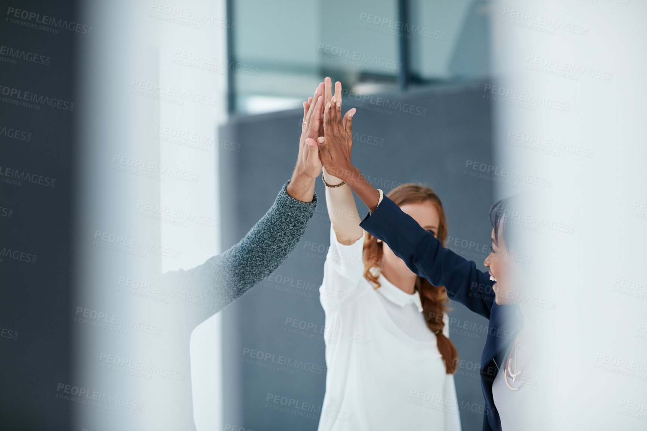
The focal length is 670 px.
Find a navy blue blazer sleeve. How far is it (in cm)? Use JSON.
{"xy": [431, 257], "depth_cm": 135.0}
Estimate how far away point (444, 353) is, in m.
1.669
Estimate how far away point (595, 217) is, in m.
0.996
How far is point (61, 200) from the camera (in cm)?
111.2
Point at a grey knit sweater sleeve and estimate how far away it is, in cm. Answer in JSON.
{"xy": [244, 259], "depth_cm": 132.5}
